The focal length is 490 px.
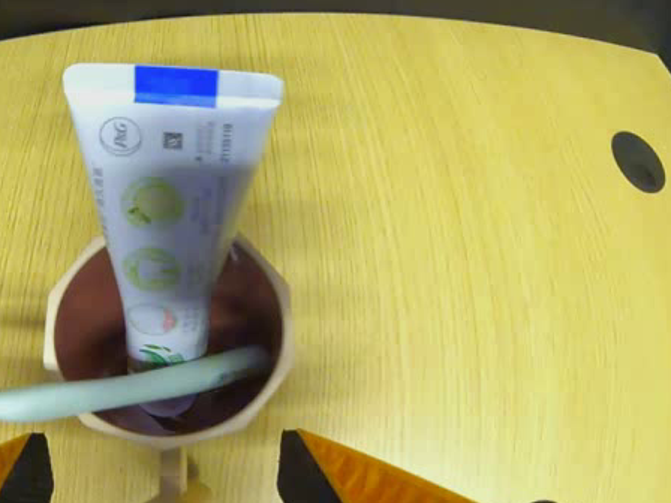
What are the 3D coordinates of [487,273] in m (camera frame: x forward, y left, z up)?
(0.256, -0.085, -0.014)

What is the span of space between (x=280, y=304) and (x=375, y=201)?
0.133 m

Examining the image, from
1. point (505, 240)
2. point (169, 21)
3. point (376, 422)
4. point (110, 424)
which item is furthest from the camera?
point (169, 21)

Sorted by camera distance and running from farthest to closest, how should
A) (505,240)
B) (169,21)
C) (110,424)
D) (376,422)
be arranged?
(169,21) → (505,240) → (376,422) → (110,424)

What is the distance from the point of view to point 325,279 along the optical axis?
24.1cm

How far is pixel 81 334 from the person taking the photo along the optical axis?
5.47 inches

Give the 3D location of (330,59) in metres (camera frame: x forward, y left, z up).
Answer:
(0.300, -0.005, 0.143)

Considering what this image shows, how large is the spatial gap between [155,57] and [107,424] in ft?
0.889

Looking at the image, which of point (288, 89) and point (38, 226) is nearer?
point (38, 226)

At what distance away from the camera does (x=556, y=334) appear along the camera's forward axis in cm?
24.9

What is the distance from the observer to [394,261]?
0.823 ft

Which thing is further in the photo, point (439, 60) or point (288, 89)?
point (439, 60)

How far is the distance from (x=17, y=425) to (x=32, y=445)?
10.2 centimetres

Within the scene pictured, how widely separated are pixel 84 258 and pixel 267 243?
0.117 meters

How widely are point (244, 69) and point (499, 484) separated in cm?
31.4

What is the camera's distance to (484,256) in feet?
0.851

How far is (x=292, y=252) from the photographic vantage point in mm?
244

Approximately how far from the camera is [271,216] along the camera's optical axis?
25.0 cm

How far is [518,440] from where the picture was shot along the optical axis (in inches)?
8.86

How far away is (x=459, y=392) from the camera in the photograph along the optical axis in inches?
9.05

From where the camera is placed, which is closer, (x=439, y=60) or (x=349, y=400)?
(x=349, y=400)

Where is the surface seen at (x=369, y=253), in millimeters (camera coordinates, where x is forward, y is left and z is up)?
(250, -18, -1)

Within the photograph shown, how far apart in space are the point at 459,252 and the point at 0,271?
0.251 m
